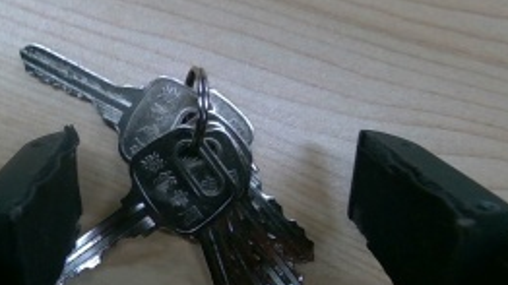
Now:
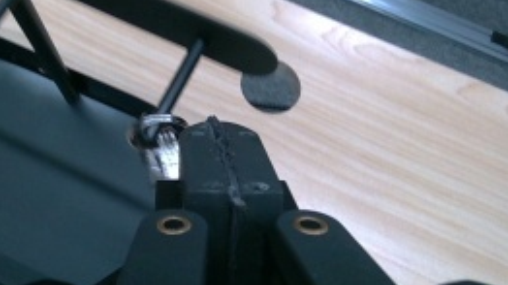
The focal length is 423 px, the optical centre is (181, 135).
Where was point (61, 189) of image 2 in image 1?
out of view
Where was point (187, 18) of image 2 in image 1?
moved
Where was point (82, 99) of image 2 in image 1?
out of view
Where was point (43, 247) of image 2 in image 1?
out of view
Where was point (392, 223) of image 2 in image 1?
out of view
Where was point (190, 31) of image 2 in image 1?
moved
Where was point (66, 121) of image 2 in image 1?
out of view
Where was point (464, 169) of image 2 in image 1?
out of view
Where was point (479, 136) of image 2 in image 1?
out of view
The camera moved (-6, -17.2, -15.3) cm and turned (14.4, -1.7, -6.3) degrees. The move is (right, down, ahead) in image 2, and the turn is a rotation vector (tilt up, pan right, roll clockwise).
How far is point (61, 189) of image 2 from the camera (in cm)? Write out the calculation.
Same point in image 1: out of view, so can't triangulate
Depth by eye ≈ 30.5 cm
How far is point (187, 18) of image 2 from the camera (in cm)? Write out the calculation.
Same point in image 1: it moved, so can't triangulate
Depth by eye ≈ 13.2 cm
